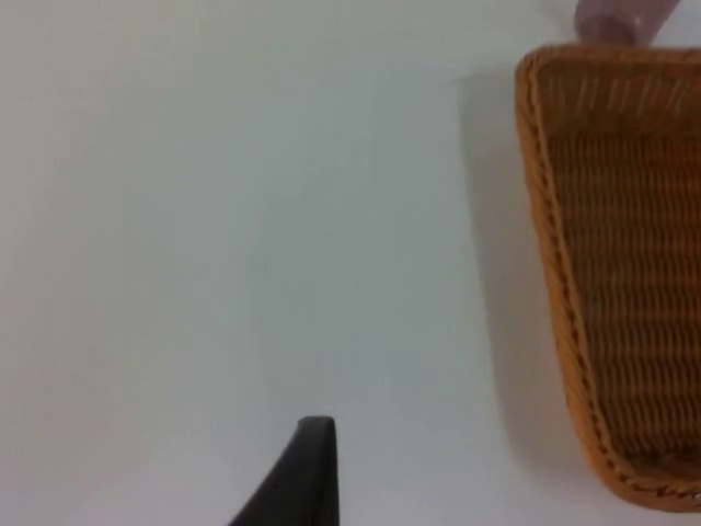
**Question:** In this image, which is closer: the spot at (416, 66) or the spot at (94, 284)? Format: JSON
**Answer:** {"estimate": "spot at (94, 284)"}

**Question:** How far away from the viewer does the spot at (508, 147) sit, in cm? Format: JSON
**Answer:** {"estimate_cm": 50.0}

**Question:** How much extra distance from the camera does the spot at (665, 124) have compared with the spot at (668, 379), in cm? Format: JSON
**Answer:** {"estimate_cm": 7.6}

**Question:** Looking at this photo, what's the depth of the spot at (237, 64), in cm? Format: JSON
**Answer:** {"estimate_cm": 51.4}

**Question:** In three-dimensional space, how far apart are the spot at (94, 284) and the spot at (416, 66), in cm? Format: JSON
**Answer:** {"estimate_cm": 29.0}

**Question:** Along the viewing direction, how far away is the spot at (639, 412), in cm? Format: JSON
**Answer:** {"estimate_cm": 41.1}

